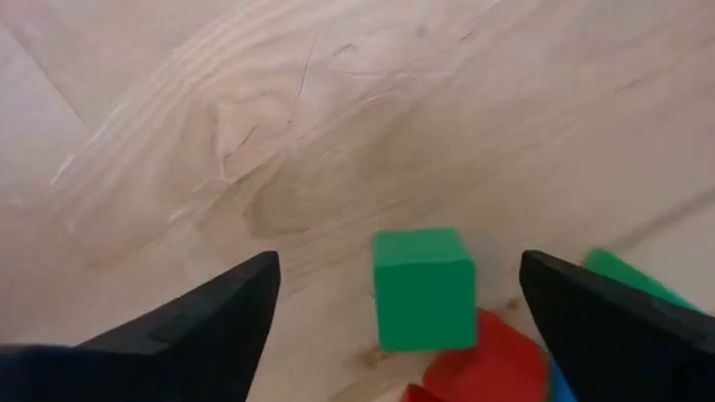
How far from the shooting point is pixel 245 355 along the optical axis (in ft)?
0.275

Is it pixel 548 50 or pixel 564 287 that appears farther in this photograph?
pixel 548 50

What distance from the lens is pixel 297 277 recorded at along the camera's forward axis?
139 millimetres

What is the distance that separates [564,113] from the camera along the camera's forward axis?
12.4 centimetres

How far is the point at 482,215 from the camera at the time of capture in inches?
5.23

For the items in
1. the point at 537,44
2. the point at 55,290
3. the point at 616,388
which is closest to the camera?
the point at 616,388

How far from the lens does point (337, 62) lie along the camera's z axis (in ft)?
0.394

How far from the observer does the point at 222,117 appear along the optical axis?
12.4 cm

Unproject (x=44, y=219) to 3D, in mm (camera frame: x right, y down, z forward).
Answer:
(-113, 7, 133)

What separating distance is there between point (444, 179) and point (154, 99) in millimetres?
102

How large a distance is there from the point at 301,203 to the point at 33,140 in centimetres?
9.3

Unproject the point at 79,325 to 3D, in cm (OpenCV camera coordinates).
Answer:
(-10.9, 4.9, 14.4)

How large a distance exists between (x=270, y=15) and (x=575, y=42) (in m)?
0.099

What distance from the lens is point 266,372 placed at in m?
0.149

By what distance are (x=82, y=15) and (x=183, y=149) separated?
0.050m

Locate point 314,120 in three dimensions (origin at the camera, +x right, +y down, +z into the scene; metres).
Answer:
(-0.014, -0.027, 0.125)

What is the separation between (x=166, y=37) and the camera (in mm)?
118

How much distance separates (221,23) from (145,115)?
0.131ft

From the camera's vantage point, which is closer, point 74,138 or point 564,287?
point 564,287

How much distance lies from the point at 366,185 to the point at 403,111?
0.028 meters

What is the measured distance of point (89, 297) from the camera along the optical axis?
0.461ft

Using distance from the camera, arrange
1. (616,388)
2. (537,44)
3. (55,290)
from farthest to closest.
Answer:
(55,290)
(537,44)
(616,388)

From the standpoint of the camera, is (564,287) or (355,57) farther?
(355,57)
